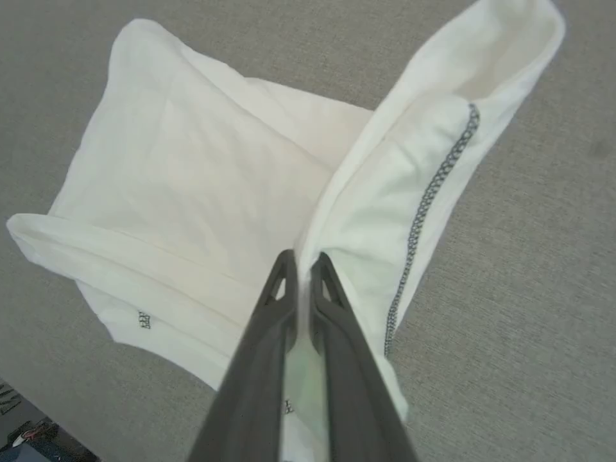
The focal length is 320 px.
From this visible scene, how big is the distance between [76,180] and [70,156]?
0.025 meters

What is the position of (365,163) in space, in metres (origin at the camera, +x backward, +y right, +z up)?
(-0.108, 0.020, 0.023)

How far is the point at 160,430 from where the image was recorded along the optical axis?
197 millimetres

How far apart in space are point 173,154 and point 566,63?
0.278 metres

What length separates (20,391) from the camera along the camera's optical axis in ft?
0.694

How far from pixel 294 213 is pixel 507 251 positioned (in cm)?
12.8

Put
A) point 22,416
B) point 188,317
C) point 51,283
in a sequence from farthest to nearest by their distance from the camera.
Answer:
point 22,416 > point 51,283 > point 188,317

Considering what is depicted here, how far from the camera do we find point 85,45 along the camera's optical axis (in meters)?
0.251

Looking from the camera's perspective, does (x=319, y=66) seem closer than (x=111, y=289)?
No

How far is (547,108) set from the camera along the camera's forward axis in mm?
211

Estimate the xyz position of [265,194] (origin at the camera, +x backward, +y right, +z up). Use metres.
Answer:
(-0.200, -0.026, 0.023)

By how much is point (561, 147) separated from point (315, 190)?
15.8cm

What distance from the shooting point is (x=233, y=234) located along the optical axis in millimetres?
201

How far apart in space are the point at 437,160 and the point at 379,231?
0.033m

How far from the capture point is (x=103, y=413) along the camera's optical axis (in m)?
0.203

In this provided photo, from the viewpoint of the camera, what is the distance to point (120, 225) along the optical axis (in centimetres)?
21.1

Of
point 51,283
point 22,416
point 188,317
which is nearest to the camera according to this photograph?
point 188,317

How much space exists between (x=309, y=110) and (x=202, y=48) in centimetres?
10.4

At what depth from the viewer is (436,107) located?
0.359 feet

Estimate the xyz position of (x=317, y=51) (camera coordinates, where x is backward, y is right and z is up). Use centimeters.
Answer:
(-23.2, 0.8, 13.3)

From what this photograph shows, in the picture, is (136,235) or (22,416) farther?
(22,416)

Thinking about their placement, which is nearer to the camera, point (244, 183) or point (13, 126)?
point (244, 183)

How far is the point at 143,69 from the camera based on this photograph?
0.720 ft
